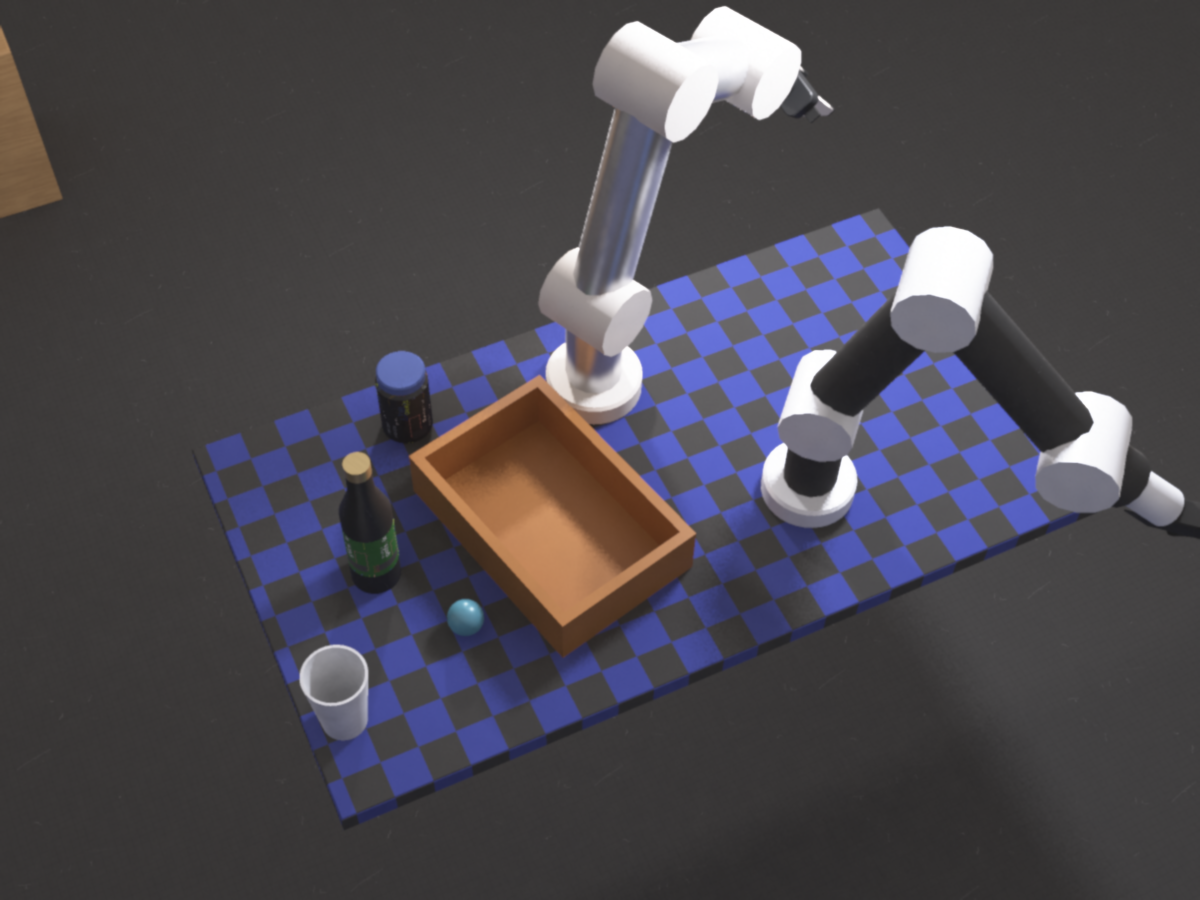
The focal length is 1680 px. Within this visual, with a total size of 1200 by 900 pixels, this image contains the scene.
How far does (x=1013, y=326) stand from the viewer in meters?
1.744

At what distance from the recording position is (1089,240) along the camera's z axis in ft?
10.561

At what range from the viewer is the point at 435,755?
1.889 meters

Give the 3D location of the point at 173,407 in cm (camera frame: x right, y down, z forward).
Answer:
(-75.1, -7.5, 296.0)

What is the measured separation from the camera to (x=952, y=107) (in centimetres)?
342.4

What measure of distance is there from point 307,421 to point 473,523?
31.1cm

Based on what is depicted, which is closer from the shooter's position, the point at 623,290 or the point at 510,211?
the point at 623,290

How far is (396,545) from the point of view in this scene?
1971 mm

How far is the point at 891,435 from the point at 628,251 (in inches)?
17.45

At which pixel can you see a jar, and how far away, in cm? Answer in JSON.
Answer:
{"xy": [403, 397], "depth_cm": 205.4}

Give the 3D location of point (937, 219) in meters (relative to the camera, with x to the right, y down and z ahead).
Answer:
(0.651, -0.445, 3.245)

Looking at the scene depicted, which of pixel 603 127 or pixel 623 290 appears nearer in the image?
pixel 623 290

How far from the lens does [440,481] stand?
2013 millimetres

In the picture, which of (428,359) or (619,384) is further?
(428,359)

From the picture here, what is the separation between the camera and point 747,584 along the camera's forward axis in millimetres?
2023

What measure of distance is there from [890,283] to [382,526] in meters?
0.820

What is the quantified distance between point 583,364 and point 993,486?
53.7cm

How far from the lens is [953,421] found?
7.113 ft

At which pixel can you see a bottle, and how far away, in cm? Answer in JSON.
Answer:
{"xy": [368, 529], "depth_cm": 189.4}
